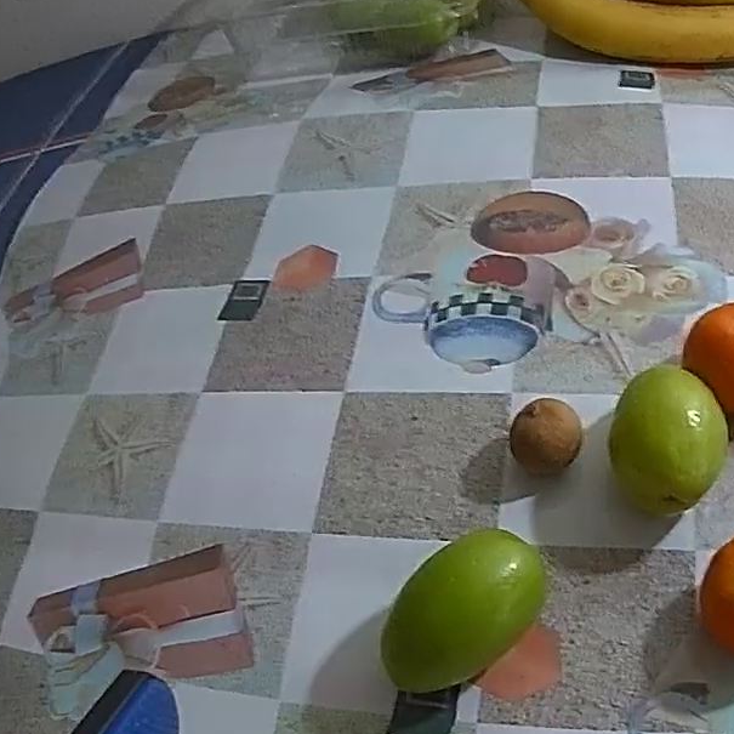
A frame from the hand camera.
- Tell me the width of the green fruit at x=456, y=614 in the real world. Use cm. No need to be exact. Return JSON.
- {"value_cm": 3}
